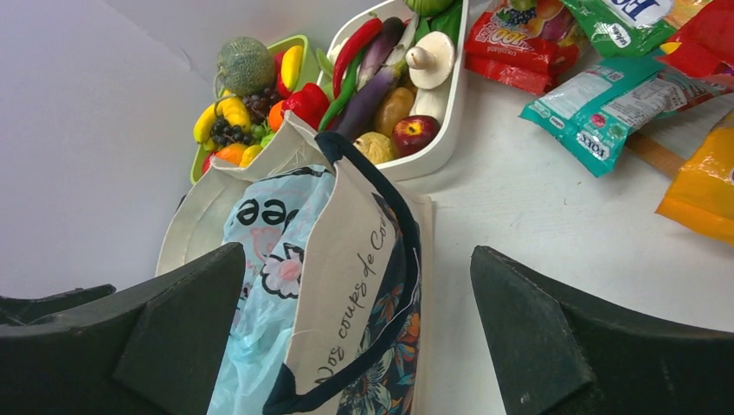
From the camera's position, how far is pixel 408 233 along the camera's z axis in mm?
372

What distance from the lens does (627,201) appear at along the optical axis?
40.4 centimetres

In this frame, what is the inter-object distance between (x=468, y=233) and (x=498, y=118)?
181mm

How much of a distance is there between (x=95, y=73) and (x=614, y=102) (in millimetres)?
928

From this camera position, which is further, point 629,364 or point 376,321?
point 376,321

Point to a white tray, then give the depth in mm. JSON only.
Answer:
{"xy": [441, 147], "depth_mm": 505}

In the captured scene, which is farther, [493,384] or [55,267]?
[55,267]

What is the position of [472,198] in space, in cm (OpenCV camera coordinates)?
(14.6, -1.2, 51.0)

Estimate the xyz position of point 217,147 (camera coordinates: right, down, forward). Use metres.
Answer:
(-0.321, -0.131, 0.822)

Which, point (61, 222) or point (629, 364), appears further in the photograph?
point (61, 222)

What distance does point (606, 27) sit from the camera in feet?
1.03

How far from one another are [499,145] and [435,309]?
24.1 cm

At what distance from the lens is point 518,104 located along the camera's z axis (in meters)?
0.53

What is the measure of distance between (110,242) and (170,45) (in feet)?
1.60

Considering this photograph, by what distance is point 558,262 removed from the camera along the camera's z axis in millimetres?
416

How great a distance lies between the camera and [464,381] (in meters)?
0.42

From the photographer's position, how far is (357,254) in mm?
324

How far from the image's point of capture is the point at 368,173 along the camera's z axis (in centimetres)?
33.8
